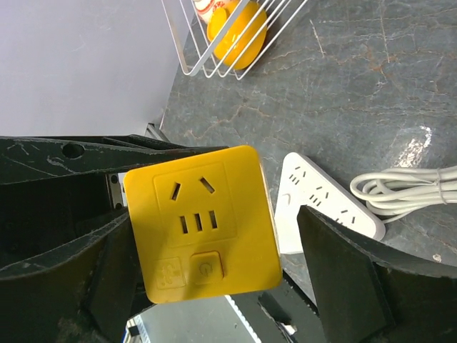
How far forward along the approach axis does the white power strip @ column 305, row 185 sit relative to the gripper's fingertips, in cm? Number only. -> 13.6
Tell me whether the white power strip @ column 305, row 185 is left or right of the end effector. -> right
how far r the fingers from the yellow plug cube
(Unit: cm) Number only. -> 3.5
